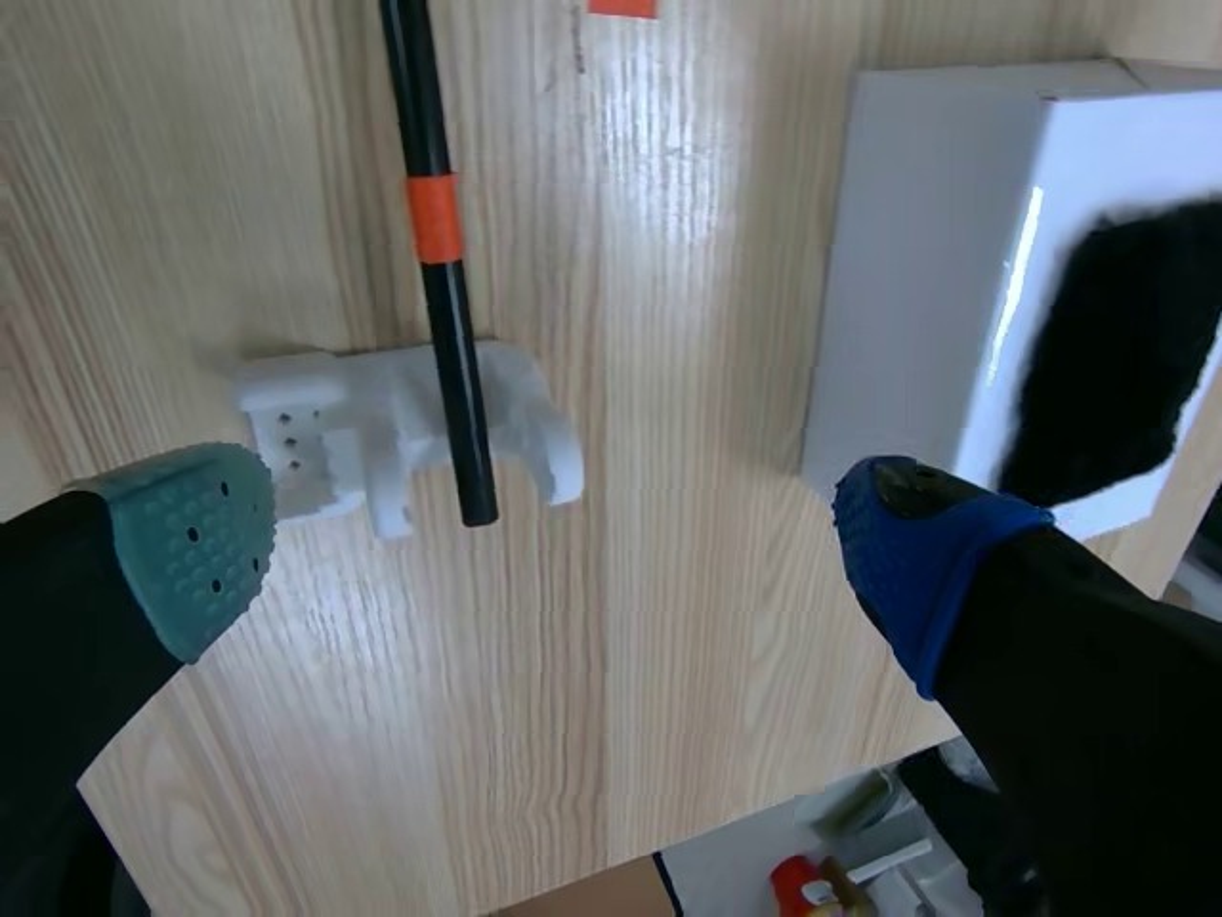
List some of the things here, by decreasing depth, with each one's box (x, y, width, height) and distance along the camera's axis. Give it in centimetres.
- black rod: [380, 0, 118, 527], 20.9 cm
- white plastic holder: [237, 340, 347, 199], 20.0 cm
- white box: [802, 61, 420, 478], 19.7 cm

